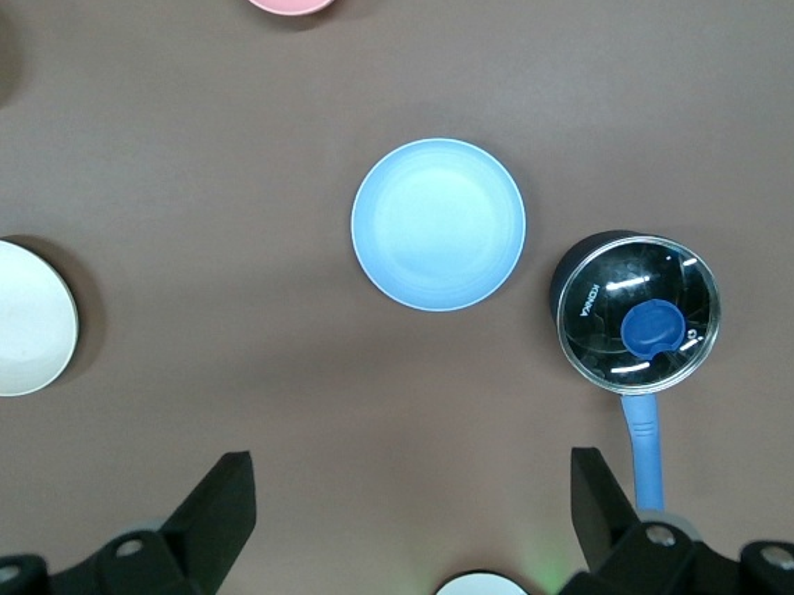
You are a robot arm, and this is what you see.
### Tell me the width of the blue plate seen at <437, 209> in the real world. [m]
0.200m

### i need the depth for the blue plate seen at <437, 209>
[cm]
63.2cm

